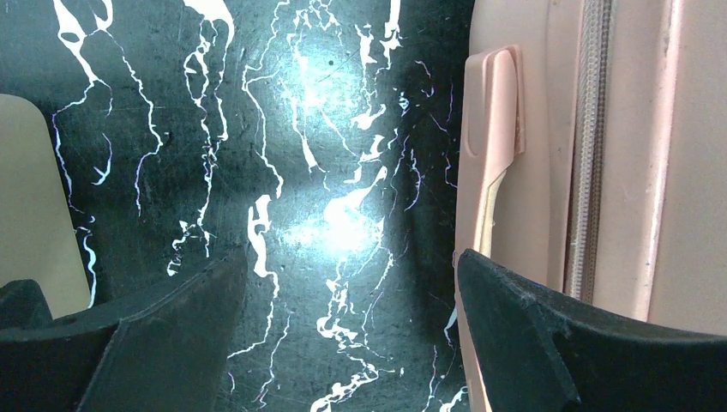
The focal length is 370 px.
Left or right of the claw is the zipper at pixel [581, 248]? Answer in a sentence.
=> From the hand's current position, the zipper at pixel [581, 248] is to the right.
